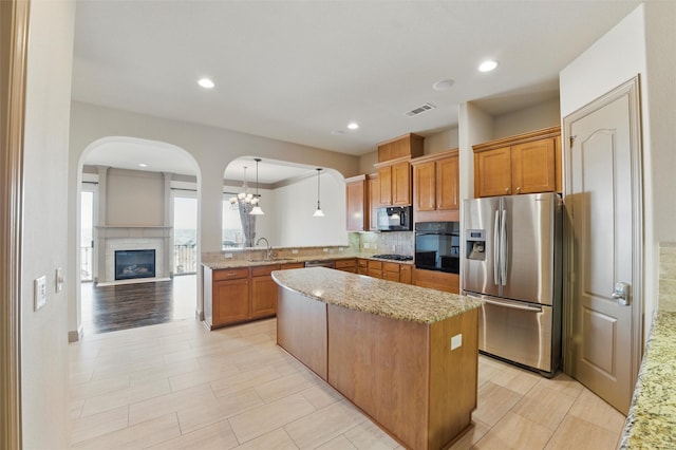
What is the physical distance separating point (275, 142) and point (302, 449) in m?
4.49

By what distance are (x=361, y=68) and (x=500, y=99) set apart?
1.91 metres

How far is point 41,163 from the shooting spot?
1178mm

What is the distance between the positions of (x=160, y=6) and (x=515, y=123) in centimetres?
411

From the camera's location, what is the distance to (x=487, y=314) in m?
3.16

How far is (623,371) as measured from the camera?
2.16 metres

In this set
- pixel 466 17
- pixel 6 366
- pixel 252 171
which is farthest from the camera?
pixel 252 171

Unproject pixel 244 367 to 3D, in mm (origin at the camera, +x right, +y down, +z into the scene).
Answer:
(-961, 1461, 2896)

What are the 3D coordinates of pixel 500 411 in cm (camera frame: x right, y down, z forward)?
(127, 146, 221)

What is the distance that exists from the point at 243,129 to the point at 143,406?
3.78 meters

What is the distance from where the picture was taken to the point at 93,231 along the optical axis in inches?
288

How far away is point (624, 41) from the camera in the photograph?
7.15 feet

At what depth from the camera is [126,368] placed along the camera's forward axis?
9.39 feet

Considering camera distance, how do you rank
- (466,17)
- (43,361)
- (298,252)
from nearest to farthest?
1. (43,361)
2. (466,17)
3. (298,252)

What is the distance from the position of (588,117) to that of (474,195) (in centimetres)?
139

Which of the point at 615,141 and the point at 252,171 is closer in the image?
the point at 615,141

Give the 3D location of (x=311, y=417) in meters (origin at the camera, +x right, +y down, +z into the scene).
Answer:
(-0.20, 1.46, 2.13)

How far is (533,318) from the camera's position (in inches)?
110

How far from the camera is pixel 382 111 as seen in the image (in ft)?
12.8

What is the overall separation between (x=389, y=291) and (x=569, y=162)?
86.2 inches

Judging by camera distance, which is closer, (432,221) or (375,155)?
(432,221)

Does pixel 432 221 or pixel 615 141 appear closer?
pixel 615 141

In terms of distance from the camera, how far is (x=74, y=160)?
11.5 ft
